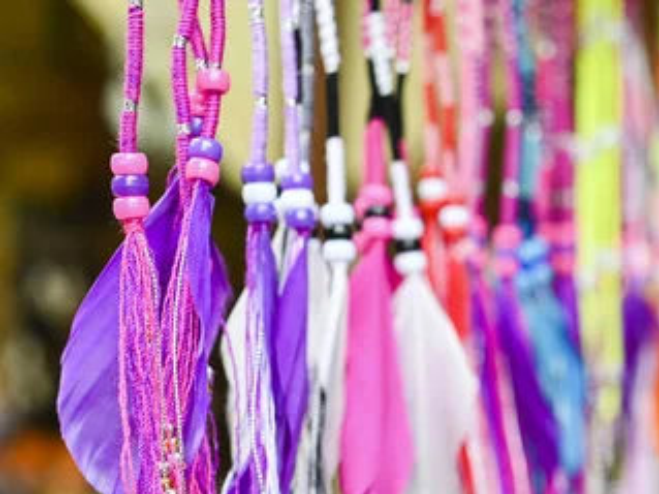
<question>The hanging feather tassel near (319,466) is how far from the camera?</question>
<answer>The z-distance from the camera to the hanging feather tassel near (319,466) is 58.1 cm.</answer>
<question>How far is the purple feather near (102,354) from where the picture was taken?</question>
<answer>The range from the camera to the purple feather near (102,354) is 51.9 cm.</answer>
<question>How far into the scene is the magenta feather near (372,404), counting from the camera?</question>
<answer>Measured from the camera, the magenta feather near (372,404) is 59.3 cm away.</answer>
<question>Along the viewing direction, how far away is the surface at (240,435)?</question>
<answer>The distance between the camera and the surface at (240,435) comes out to 55.1 cm.</answer>
